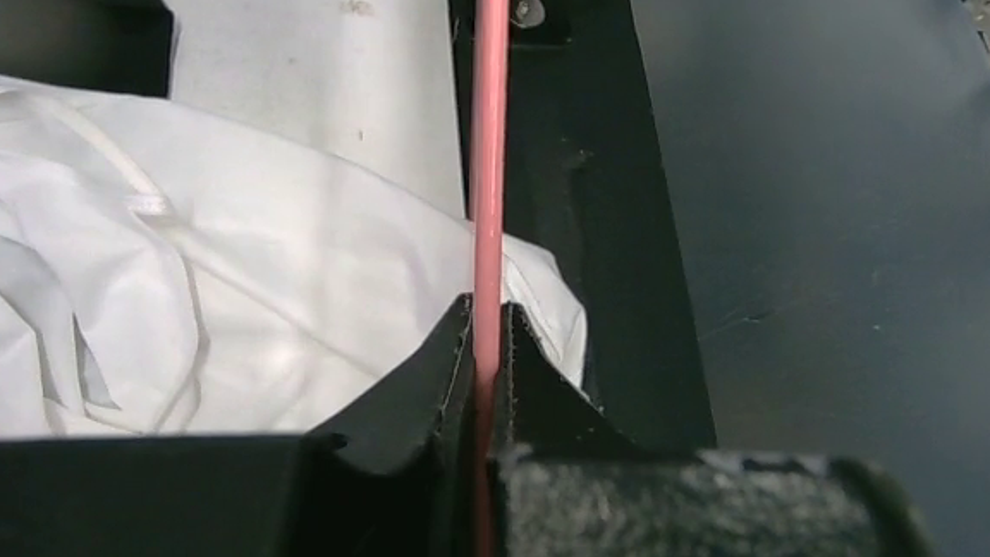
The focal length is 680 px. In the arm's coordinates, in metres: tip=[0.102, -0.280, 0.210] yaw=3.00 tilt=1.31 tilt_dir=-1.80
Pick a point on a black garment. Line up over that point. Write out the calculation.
Black garment: pixel (64, 14)
Spot straight below the gripper: (373, 429)
Offset right in the image ≈ -0.170 m
Offset up in the image ≈ 0.180 m
Image right, in the arm's axes = (cos(yaw), sin(yaw)) = (cos(3.00), sin(3.00)) = (-0.990, 0.141)
Image up, in the arm's axes = (-sin(yaw), cos(yaw)) = (-0.141, -0.990)
Move = offset right × image right + offset up × image up = -0.170 × (-0.990, 0.141) + 0.180 × (-0.141, -0.990) = (0.143, -0.202) m
Target = tip + move = (0.102, -0.280) + (0.143, -0.202) = (0.245, -0.482) m
Length of the move = √(0.143² + (-0.202)²) = 0.247 m
Already lined up (within 0.02 m)? 0.247 ≥ 0.02, so no
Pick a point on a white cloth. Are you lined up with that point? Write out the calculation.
White cloth: pixel (183, 269)
Spot straight below the gripper: (373, 429)
Offset right in the image ≈ -0.093 m
Offset up in the image ≈ 0.060 m
Image right, in the arm's axes = (cos(yaw), sin(yaw)) = (cos(3.00), sin(3.00)) = (-0.990, 0.141)
Image up, in the arm's axes = (-sin(yaw), cos(yaw)) = (-0.141, -0.990)
Move = offset right × image right + offset up × image up = -0.093 × (-0.990, 0.141) + 0.060 × (-0.141, -0.990) = (0.084, -0.073) m
Target = tip + move = (0.102, -0.280) + (0.084, -0.073) = (0.186, -0.353) m
Length of the move = √(0.084² + (-0.073)²) = 0.111 m
Lined up (within 0.02 m)? 0.111 ≥ 0.02, so no
